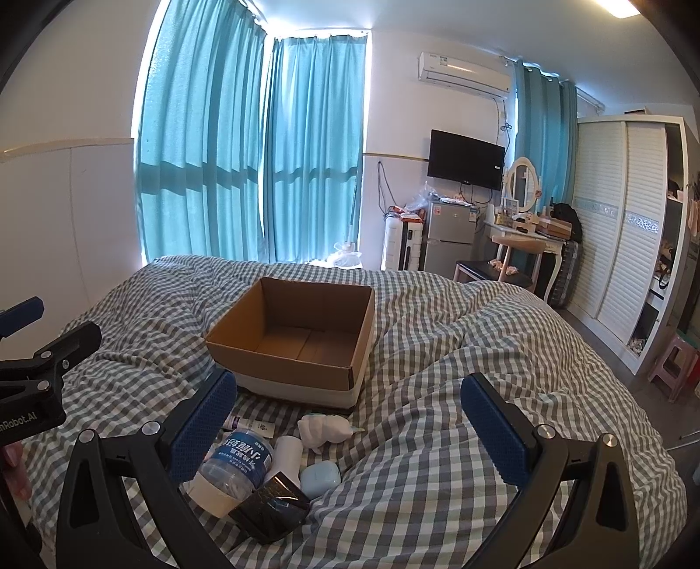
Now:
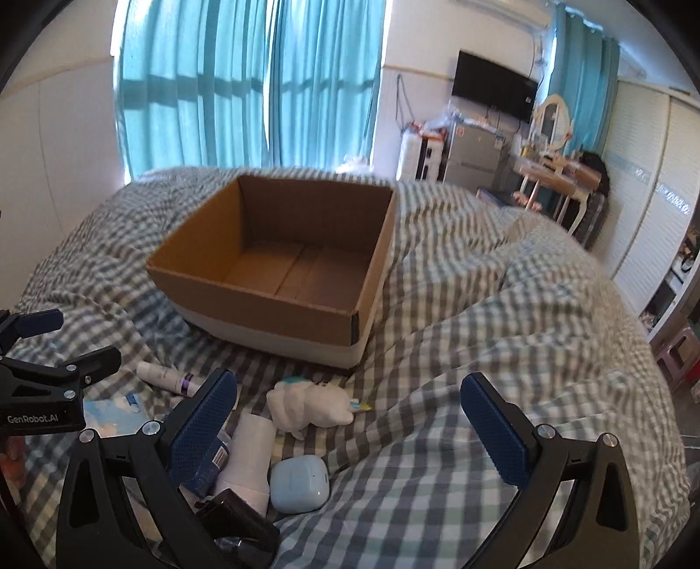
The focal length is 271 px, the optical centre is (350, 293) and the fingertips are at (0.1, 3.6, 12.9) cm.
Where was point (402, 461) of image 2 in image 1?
[384, 453]
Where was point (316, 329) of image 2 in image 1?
[328, 379]
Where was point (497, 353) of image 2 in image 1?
[444, 389]
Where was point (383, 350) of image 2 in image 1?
[371, 397]
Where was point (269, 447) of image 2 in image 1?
[298, 458]
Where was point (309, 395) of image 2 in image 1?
[325, 420]
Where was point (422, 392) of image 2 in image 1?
[395, 414]
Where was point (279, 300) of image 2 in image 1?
[299, 361]
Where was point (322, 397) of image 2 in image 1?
[334, 421]
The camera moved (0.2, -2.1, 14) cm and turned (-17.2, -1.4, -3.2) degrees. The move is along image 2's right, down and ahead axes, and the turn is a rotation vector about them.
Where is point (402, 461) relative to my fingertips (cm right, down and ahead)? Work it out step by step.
Match in image 1: (384, 453)
Lens distortion: large, but it has little effect on this depth
Corrected for the turn = (384, 453) rotated by (17.2, 1.4, 3.2) degrees = (381, 359)
Parallax in y = 359 - 461 = -102 px
Pixels from centre = 359 - 293 = 66 px
Depth = (focal length * move down - pixels from centre * move ahead) / parallax = (271 * (-2.1) - 66 * 14) / (-102) = (-569.1 - 924) / (-102) = -1493.1 / (-102) = 14.6 cm
Right of the camera ~ 3.3 cm
Down from the camera ~ 10.7 cm
From the fingertips = (right, down, depth) - fingertips = (3.3, 10.7, 14.6) - (0.1, 3.6, 12.9) = (3.2, 7.1, 1.7) cm
Between the fingers? no
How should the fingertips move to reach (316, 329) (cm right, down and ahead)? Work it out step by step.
Match in image 1: (328, 379)
Lens distortion: too large to triangulate
Estimated depth ~ 19.8 cm
Right of the camera = (x - centre x) * depth / focal length = (316 - 350) * 19.8 / 271 = -2.5 cm
Down from the camera = (y - centre y) * depth / focal length = (329 - 293) * 19.8 / 271 = 2.6 cm
From the fingertips = (right, down, depth) - fingertips = (-2.5, 2.6, 19.8) - (0.1, 3.6, 12.9) = (-2.6, -1.0, 6.9) cm
Between the fingers? no
